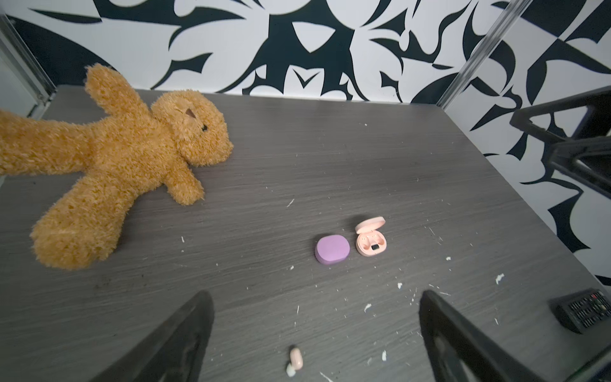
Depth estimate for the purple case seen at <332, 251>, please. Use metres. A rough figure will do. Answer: I'd estimate 0.36 metres.
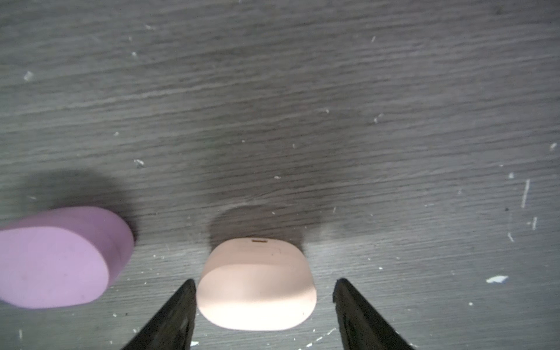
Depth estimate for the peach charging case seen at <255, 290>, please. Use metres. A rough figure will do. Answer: I'd estimate 0.09 metres.
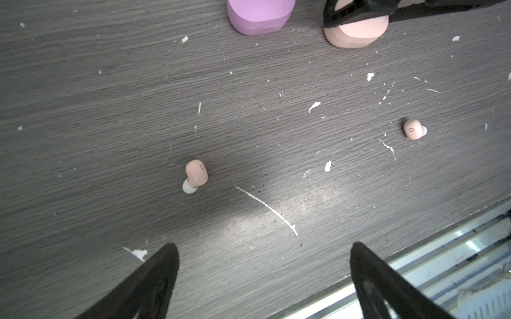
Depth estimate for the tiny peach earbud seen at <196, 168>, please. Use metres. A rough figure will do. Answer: I'd estimate 0.15 metres.
